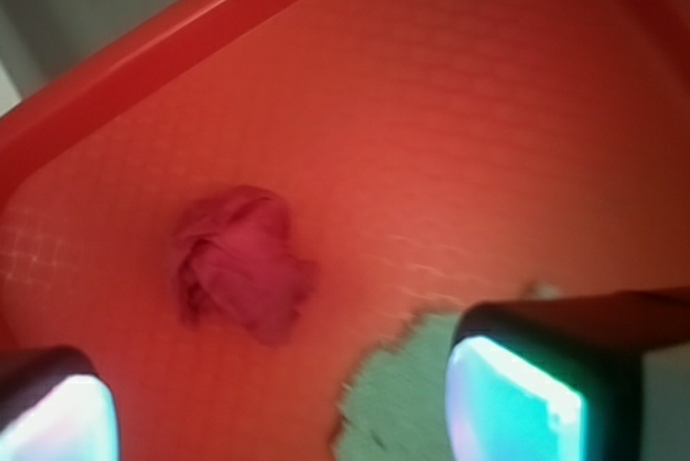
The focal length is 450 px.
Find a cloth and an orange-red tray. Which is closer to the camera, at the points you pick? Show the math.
Cloth: at (238, 269), depth ~ 11.8 cm
Orange-red tray: at (478, 91), depth ~ 15.7 cm
Compare the depths: 11.8 < 15.7
Closer: cloth
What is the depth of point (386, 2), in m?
0.162
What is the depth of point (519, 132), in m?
0.155
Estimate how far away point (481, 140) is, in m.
0.155
